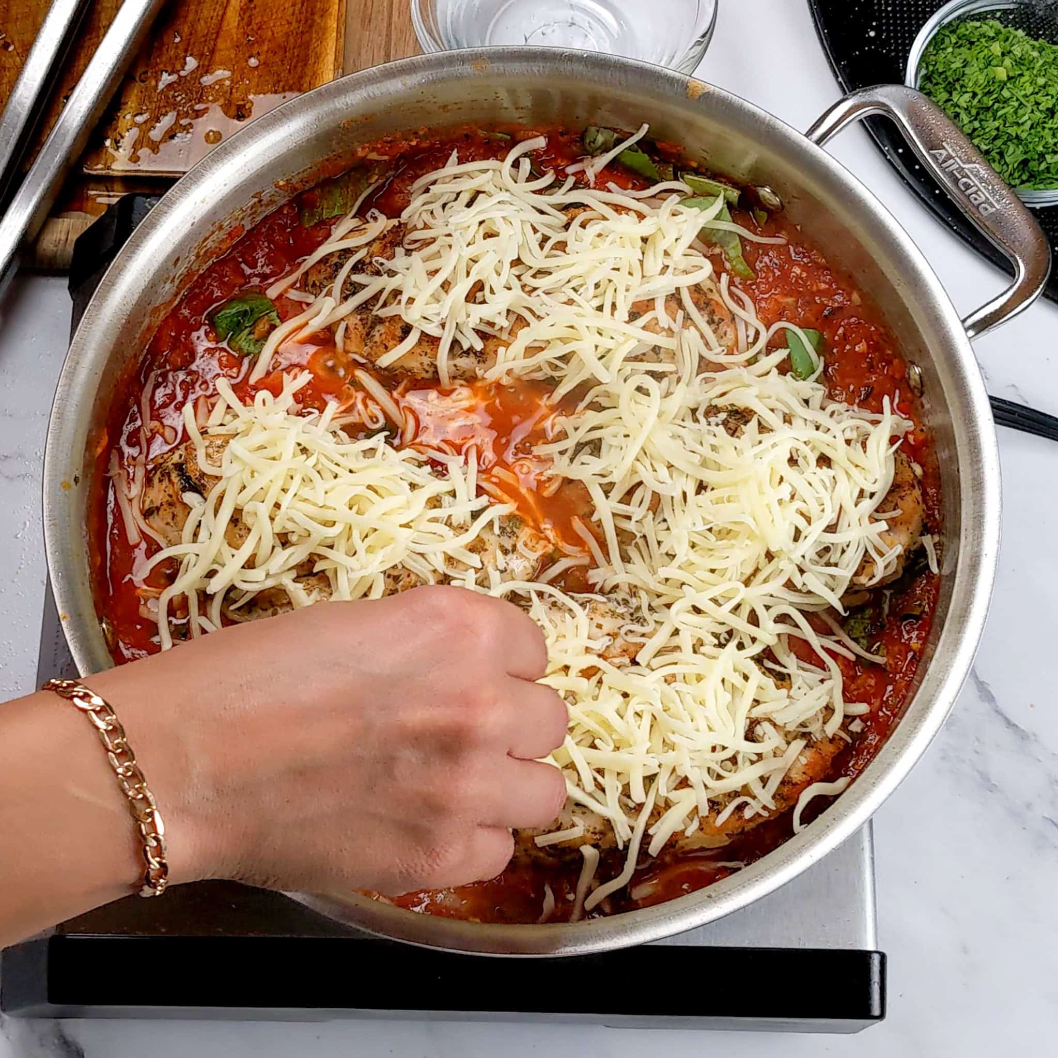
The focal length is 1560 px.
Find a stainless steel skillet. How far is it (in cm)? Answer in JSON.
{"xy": [733, 152], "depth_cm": 58.2}
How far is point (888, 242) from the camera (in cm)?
55.9
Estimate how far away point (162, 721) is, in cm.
41.6
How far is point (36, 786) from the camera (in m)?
0.402
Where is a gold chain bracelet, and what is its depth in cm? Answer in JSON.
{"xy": [125, 779], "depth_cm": 41.1}
